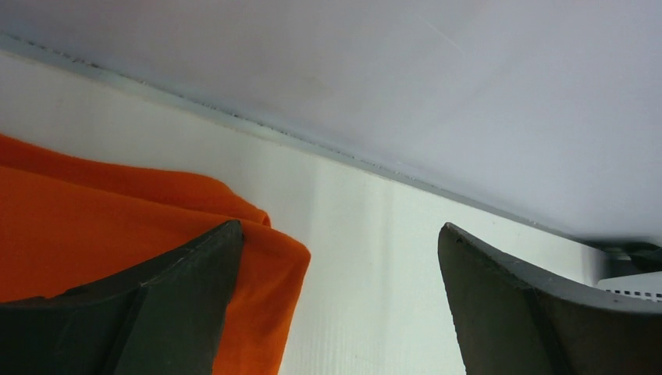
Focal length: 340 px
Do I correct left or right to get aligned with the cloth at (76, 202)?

I'm going with left.

